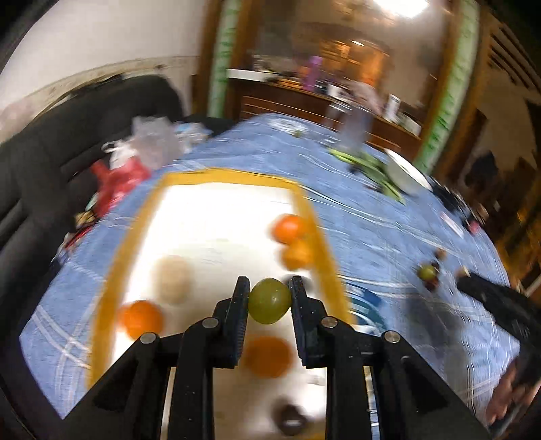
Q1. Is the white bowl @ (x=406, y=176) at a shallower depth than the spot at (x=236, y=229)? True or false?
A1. False.

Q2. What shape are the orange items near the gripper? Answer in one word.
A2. round

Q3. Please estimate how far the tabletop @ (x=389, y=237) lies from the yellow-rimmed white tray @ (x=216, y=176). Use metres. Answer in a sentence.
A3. The direct distance between the tabletop @ (x=389, y=237) and the yellow-rimmed white tray @ (x=216, y=176) works out to 0.275 m.

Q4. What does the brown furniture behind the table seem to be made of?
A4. It seems to be made of wood.

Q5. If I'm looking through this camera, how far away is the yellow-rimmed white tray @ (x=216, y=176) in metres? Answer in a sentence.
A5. The distance from the camera to the yellow-rimmed white tray @ (x=216, y=176) is 0.258 m.

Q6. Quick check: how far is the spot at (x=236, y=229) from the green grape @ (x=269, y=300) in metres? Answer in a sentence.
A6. The direct distance between the spot at (x=236, y=229) and the green grape @ (x=269, y=300) works out to 0.149 m.

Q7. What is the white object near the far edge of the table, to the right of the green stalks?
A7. a white bowl

